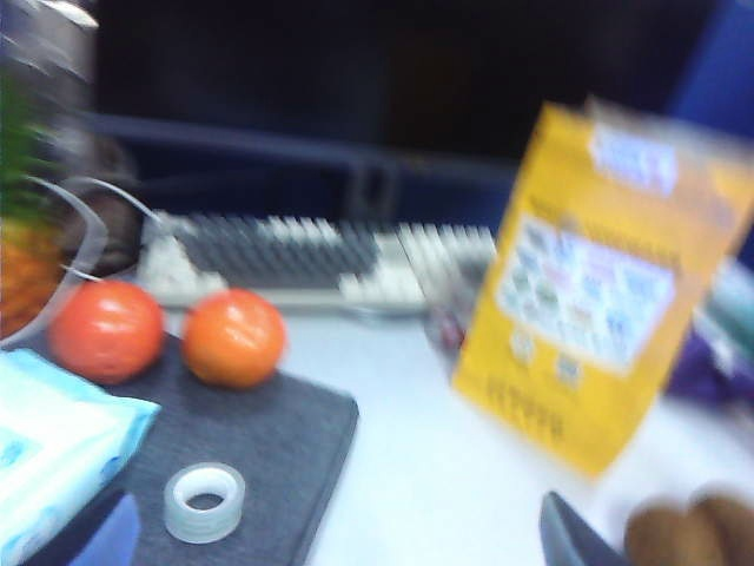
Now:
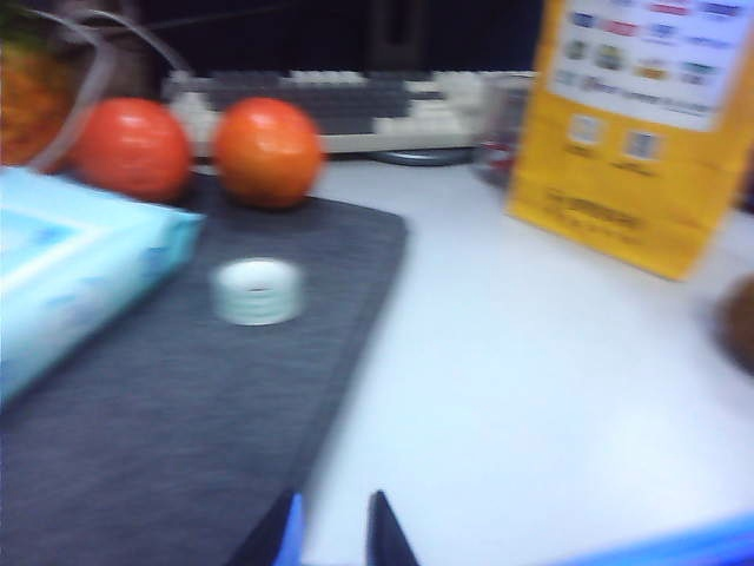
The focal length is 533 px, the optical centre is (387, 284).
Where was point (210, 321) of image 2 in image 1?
[157, 538]
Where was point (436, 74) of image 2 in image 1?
[404, 234]
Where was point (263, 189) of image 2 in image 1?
[226, 377]
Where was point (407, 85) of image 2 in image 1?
[376, 246]
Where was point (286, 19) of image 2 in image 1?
[271, 172]
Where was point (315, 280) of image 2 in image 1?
[262, 482]
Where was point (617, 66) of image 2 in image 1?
[553, 303]
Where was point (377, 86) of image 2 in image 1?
[349, 246]
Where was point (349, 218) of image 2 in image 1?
[304, 402]
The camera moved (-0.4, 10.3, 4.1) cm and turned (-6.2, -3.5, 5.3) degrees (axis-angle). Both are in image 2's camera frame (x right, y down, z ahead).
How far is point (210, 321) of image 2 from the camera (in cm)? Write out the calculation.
Match in image 1: (157, 538)
Lens distortion: small
Without the rotation = (157, 538) rotated by (6.2, 3.5, -5.3) degrees = (224, 483)
Shift in y = 483 - 321 = 162 px
Pixels from centre = 483 - 284 = 199 px
Depth = (focal length * move down - pixels from centre * move ahead) / shift = (533 * 10.3 - 199 * 4.1) / 162 = (5489.9 - 815.9) / 162 = 4674 / 162 = 28.9 cm
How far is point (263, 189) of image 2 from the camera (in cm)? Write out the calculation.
Match in image 1: (226, 377)
Lens distortion: small
Without the rotation = (226, 377) rotated by (6.2, 3.5, -5.3) degrees = (269, 330)
Shift in y = 330 - 189 = 141 px
Pixels from centre = 330 - 284 = 46 px
Depth = (focal length * move down - pixels from centre * move ahead) / shift = (533 * 10.3 - 46 * 4.1) / 141 = (5489.9 - 188.6) / 141 = 5301.3 / 141 = 37.6 cm
